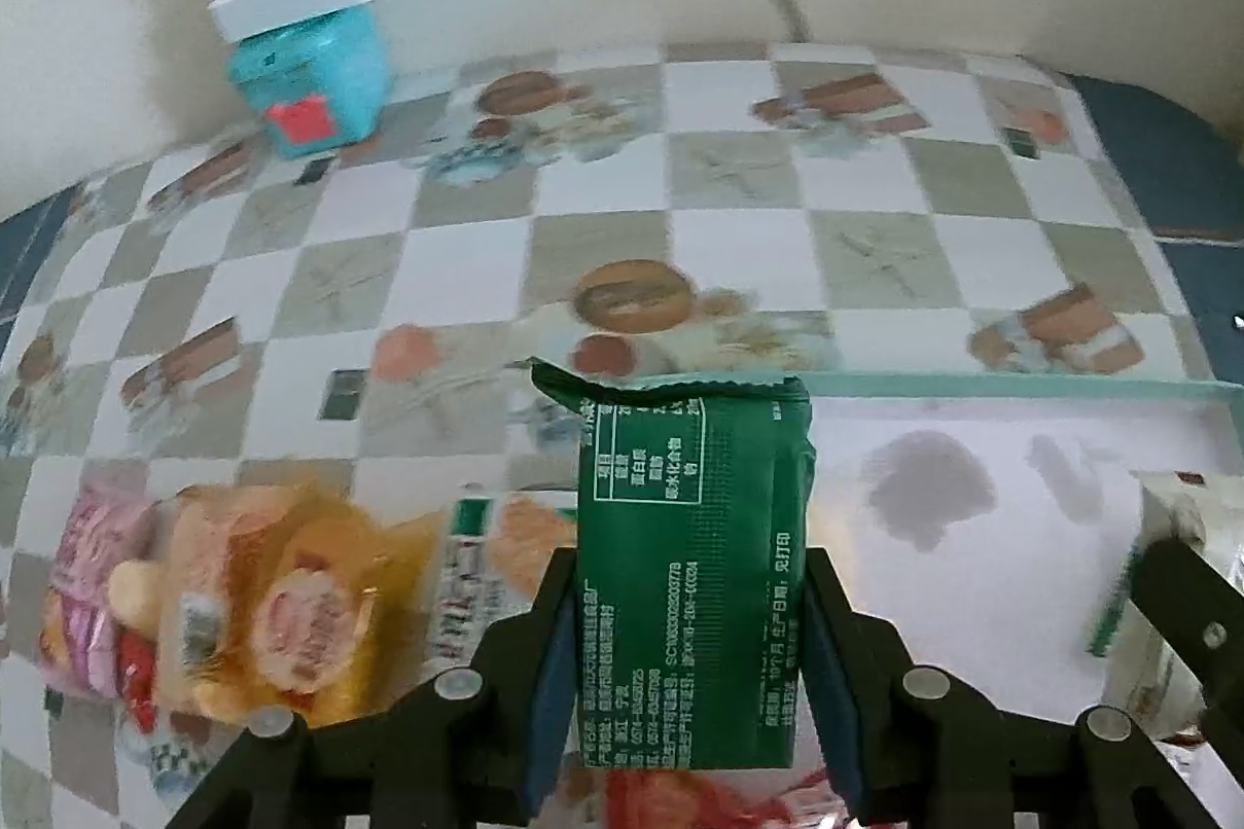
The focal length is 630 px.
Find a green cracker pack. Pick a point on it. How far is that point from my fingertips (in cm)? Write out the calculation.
Where the fingertips would meet: at (683, 570), depth ≈ 13.1 cm
Green cracker pack: at (695, 479), depth ≈ 10.8 cm
Ahead = object depth - fingertip depth = 10.8 - 13.1 = -2.3 cm
Right of the fingertips ≈ 0.2 cm
Down from the fingertips ≈ -2.2 cm
Total distance = √(ahead² + right² + down²) = √((-2.3)² + 0.2² + (-2.2)²) = 3.2 cm
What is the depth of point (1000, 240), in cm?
28.8
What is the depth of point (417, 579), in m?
0.203
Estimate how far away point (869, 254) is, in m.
0.282
